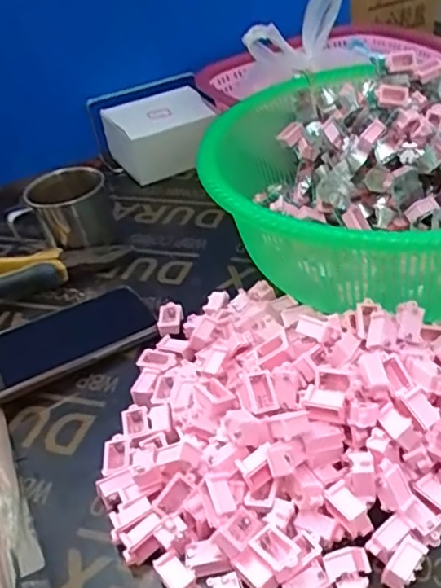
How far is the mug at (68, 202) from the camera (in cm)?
60.4
